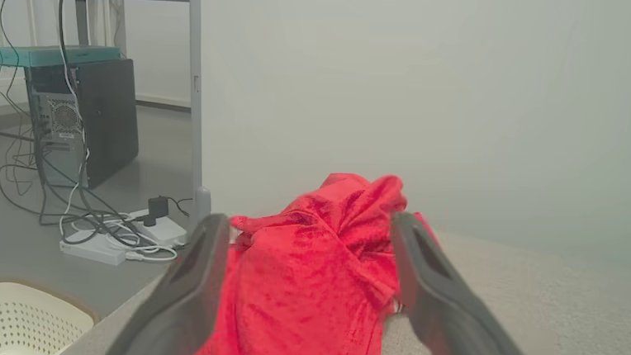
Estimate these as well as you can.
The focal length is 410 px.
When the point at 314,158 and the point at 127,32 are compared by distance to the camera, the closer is the point at 314,158.
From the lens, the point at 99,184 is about 155 cm away.
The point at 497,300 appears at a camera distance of 38 cm.
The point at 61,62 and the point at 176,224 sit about 63 cm from each other.
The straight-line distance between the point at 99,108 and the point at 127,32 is 167 cm.
